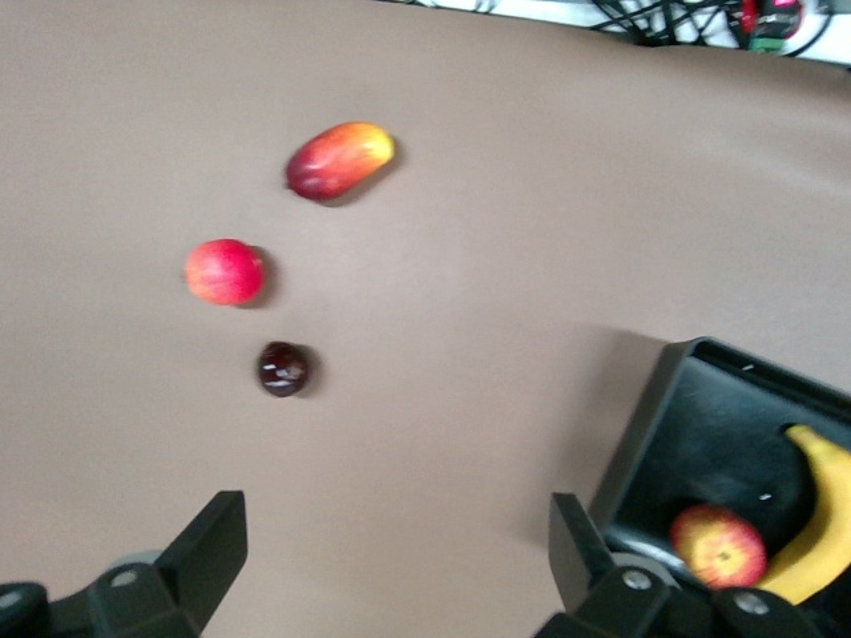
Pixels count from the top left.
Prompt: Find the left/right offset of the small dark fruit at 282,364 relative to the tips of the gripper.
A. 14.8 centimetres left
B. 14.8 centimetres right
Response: A.

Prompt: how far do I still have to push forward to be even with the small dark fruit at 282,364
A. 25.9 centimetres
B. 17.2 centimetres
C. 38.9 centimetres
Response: C.

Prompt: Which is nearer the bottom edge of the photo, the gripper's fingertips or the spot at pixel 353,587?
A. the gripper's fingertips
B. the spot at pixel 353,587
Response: B.

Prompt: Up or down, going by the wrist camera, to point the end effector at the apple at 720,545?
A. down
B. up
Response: A.

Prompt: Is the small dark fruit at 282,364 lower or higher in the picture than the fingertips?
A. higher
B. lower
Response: A.

